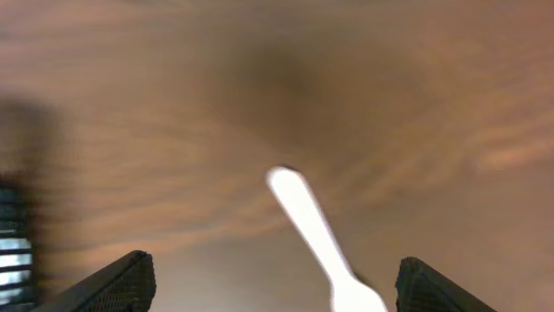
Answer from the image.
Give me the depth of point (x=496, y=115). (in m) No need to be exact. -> 0.33
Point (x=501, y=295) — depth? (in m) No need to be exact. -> 0.29
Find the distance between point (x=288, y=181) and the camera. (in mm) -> 300
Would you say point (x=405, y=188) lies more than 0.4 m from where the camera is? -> no
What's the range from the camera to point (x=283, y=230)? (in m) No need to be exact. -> 0.29
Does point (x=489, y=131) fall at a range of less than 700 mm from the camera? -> yes
